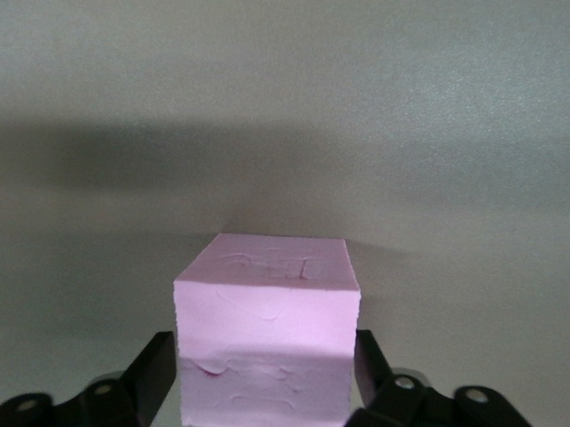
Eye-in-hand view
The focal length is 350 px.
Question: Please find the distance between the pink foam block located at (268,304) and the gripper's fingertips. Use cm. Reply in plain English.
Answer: The Euclidean distance from the gripper fingertips to the pink foam block located at (268,304) is 5.6 centimeters.

